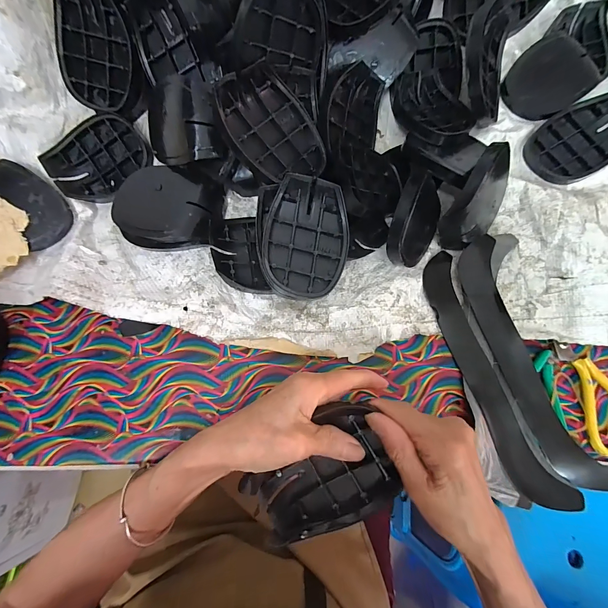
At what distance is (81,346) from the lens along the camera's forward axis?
344mm

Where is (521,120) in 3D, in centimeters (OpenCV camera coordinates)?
(29.4, -24.8, 40.4)

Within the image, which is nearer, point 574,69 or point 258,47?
point 258,47

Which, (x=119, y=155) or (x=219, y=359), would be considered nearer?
(x=219, y=359)

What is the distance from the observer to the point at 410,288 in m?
0.37

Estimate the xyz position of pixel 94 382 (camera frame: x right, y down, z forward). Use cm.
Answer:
(-23.3, 8.7, 33.4)

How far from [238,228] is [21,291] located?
267 millimetres

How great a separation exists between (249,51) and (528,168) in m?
0.38

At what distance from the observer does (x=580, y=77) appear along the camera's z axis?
39.8 centimetres

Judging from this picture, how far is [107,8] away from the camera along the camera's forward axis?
34.3 cm

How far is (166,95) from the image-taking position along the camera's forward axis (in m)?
0.37

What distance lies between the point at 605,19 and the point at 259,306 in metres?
0.62

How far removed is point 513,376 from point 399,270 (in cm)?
17.1

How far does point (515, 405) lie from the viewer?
12.87 inches

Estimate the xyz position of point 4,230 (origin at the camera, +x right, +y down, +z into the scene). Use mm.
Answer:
(-353, -87, 354)

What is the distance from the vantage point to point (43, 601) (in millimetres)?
229

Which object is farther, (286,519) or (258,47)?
(258,47)

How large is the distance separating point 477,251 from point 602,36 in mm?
381

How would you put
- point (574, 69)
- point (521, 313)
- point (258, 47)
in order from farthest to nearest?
point (574, 69), point (521, 313), point (258, 47)

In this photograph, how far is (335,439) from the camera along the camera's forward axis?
24.4 cm

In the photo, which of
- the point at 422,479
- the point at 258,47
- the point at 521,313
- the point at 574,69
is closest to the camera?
the point at 422,479

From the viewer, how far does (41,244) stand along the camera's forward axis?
0.37 metres

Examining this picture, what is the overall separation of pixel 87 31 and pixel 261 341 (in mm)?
421
